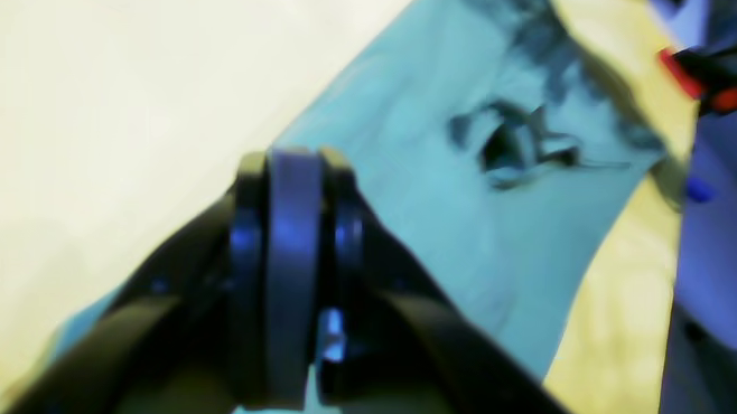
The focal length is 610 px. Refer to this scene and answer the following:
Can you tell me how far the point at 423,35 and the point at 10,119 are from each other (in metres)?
0.235

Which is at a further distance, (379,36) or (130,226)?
(379,36)

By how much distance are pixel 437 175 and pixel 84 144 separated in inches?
6.74

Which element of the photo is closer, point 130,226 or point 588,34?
point 130,226

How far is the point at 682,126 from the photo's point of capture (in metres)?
0.579

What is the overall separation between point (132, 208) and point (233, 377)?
0.117 metres

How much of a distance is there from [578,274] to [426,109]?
0.418 ft

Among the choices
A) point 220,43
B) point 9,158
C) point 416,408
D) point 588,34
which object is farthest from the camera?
point 588,34

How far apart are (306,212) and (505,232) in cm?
24.4

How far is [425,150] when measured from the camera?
0.312 meters

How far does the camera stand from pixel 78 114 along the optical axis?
0.653 feet

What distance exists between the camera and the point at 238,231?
92 millimetres

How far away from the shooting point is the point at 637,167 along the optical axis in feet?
1.484

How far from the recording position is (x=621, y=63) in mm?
539

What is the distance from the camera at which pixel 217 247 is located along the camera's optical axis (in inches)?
3.65

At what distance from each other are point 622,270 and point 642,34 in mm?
302

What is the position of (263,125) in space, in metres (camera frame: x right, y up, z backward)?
(-0.044, 0.034, -0.252)

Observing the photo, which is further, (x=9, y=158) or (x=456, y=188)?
(x=456, y=188)

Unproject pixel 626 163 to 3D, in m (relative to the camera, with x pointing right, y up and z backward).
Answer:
(0.172, 0.029, -0.443)

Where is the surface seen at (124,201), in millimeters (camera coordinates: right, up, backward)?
(-83, 2, -197)

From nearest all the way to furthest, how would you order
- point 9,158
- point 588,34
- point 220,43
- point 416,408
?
point 416,408 < point 9,158 < point 220,43 < point 588,34

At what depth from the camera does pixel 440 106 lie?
33.5 centimetres

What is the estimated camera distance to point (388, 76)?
12.48 inches
